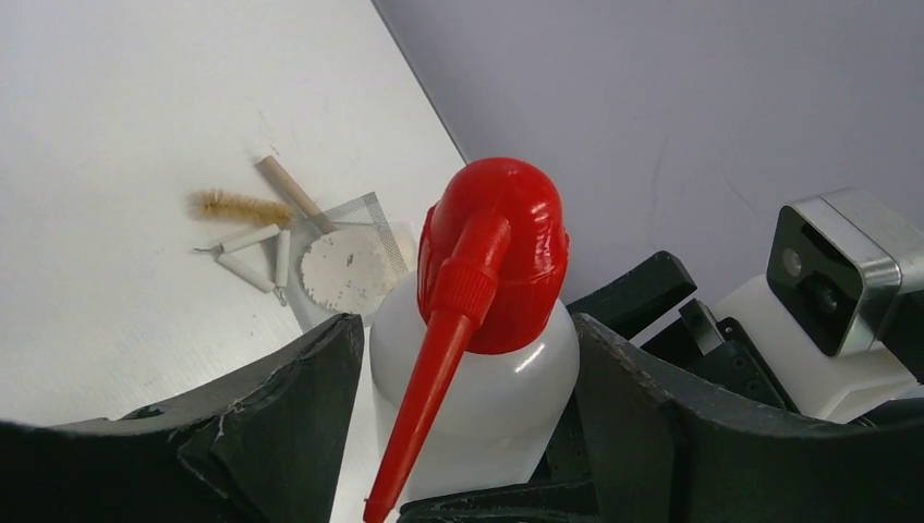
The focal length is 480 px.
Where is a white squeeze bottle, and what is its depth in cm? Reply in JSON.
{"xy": [476, 362], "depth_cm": 11.9}
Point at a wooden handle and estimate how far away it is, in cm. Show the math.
Location: (277, 174)
Edge pixels: (263, 159), (329, 232)
Size in pixels = √((329 - 263)² + (232 - 159)²) = 98 px
Actual size ≈ 9.7 cm
Depth = focal length · actual size / size in pixels = 480 · 9.7 / 98 = 47.5 cm
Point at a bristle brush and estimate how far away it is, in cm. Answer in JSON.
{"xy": [219, 204], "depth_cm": 42.5}
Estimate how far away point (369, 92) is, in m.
0.629
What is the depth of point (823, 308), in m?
0.154
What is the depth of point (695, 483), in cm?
6.5
